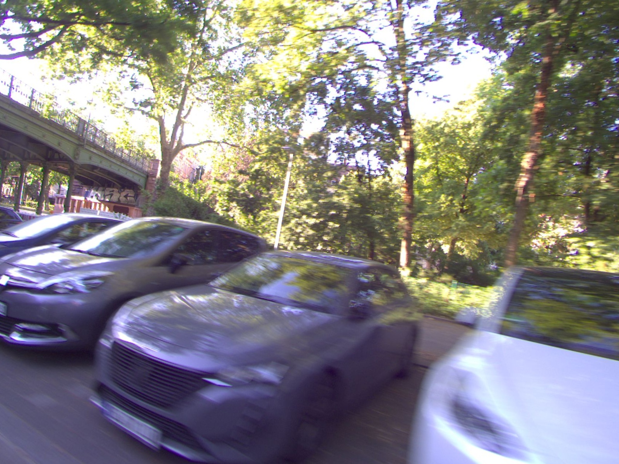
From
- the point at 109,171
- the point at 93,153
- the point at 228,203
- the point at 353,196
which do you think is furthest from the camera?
the point at 109,171

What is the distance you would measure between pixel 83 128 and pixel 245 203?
1622 centimetres

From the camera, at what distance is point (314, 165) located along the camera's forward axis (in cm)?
1693

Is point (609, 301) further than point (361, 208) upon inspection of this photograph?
No

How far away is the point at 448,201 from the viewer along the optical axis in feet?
89.2

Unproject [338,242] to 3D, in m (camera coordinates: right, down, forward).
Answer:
(1.22, 0.43, 16.44)

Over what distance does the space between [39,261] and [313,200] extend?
35.8 feet

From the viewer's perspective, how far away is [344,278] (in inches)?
157

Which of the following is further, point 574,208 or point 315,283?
point 574,208

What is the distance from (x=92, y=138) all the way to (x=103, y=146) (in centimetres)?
180

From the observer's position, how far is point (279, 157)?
58.4 ft

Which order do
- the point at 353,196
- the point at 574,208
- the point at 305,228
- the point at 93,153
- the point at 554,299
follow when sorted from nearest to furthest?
the point at 554,299
the point at 305,228
the point at 353,196
the point at 574,208
the point at 93,153

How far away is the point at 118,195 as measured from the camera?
133 feet

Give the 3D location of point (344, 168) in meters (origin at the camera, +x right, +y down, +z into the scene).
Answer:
(1.37, -2.39, 15.15)

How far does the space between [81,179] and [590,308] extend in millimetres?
51000

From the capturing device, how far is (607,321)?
4.11 metres

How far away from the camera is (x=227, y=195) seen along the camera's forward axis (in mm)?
17669

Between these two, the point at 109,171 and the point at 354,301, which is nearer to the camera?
the point at 354,301

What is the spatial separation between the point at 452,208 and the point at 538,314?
24711mm

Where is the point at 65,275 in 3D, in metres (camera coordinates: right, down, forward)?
(-2.43, 0.41, 3.68)

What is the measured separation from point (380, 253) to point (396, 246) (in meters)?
2.92

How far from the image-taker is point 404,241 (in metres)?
12.7

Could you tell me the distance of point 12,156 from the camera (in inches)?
1127
